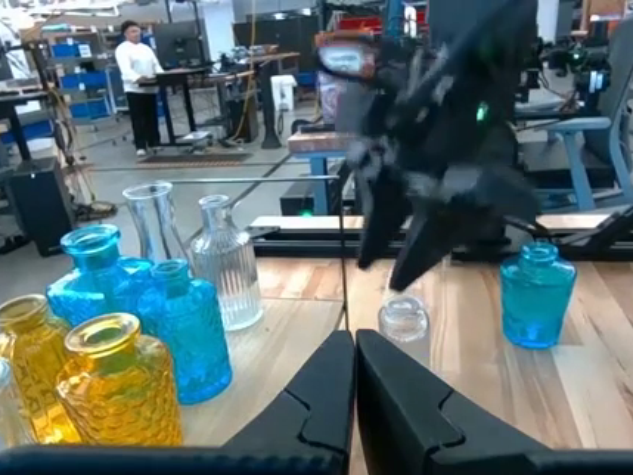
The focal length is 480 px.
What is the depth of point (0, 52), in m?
3.596
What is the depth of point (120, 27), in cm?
452.5
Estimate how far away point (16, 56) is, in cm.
386.0
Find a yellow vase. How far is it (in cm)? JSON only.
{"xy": [115, 388], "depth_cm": 29.4}
